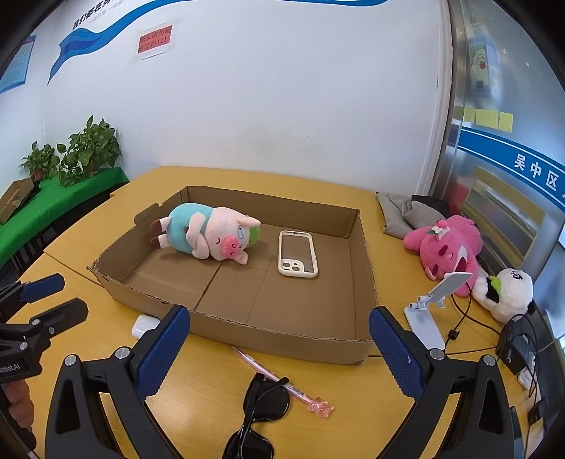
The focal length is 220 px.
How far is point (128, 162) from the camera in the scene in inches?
39.77

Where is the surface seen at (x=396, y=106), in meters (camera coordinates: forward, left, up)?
(0.689, -0.498, 0.582)

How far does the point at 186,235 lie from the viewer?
0.378 m

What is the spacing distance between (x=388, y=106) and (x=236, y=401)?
104.6cm

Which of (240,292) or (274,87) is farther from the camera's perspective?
(274,87)

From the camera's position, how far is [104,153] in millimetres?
848

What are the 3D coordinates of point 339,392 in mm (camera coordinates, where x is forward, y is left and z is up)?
(232, -80, -196)

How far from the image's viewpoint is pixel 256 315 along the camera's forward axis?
0.329 m

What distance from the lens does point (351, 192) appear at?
0.857 metres

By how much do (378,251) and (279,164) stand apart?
61.1 centimetres

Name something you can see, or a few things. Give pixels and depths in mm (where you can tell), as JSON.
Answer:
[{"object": "pig toy", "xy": [208, 237], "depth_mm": 386}, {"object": "clear pink plastic pen", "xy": [299, 395]}, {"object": "box", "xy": [290, 332]}, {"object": "phone case", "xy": [297, 272], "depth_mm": 405}]

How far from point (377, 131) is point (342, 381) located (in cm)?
91.2

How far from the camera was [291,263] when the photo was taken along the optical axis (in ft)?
1.420

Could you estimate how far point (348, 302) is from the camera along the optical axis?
0.366m

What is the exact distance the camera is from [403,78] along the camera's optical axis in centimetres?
60.7

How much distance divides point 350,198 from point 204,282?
0.638m

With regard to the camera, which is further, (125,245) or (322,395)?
(125,245)

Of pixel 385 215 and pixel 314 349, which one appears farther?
pixel 385 215
